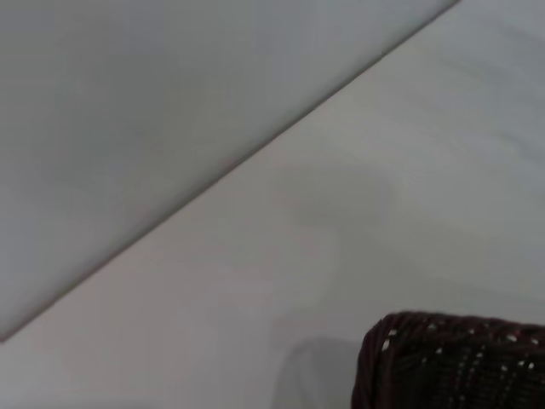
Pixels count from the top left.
Could you figure out which of the table at 409,188 and the grey wall at 137,102 is farther away?

The table.

How far back from the lens is the surface at 311,31? Use inches. Round it.

17 inches.

Tell me which of the surface at 214,19 and the surface at 290,165 sits nearer to the lens.

The surface at 214,19.

Judging from the image, how far is the grey wall at 137,102 from the table at 409,188? Use inches. Round it.

9 inches.

Estimate how far from the lens the surface at 275,276 is. Use inches. Round it.

15 inches.

closer to camera: the surface at 240,100 or the surface at 35,212?

The surface at 35,212.

